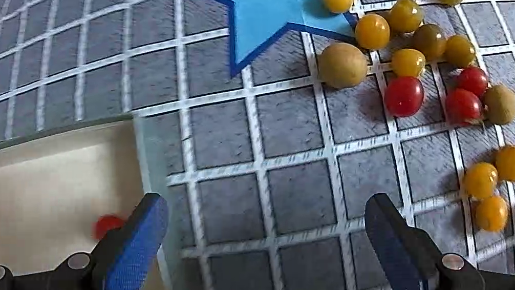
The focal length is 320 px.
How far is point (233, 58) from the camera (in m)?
0.188
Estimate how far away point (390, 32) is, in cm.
18.4
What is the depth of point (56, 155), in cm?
17.8
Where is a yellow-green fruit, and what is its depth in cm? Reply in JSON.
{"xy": [343, 65], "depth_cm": 15.9}
